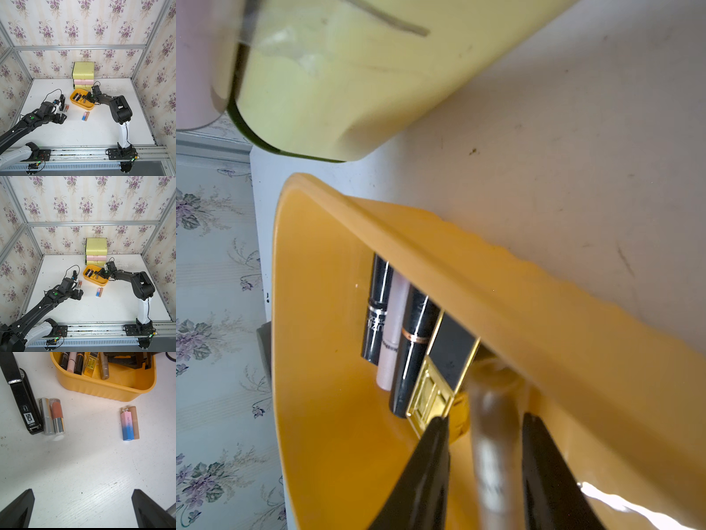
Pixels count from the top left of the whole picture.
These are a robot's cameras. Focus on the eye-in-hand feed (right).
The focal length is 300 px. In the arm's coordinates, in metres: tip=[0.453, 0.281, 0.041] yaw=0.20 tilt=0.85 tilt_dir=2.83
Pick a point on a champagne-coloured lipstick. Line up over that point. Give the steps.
Champagne-coloured lipstick: at (492, 459)
Where the gripper would land: (506, 416)
Gap right in the picture ≈ -0.004 m
Gap up in the picture ≈ -0.016 m
Picture right, in the arm's axes = (cos(yaw), sin(yaw)) = (cos(0.20), sin(0.20)) = (0.980, 0.199)
Picture up, in the arm's axes = (-sin(yaw), cos(yaw)) = (-0.199, 0.980)
Move = gap right × picture right + gap up × picture up = -0.004 × (0.980, 0.199) + (-0.016) × (-0.199, 0.980) = (-0.001, -0.016) m
Goal = tip + move = (0.453, 0.281) + (-0.001, -0.016) = (0.452, 0.265) m
Distance to move = √((-0.001)² + (-0.016)²) = 0.016 m
Already lined up (within 0.02 m)? 0.016 < 0.02, so yes
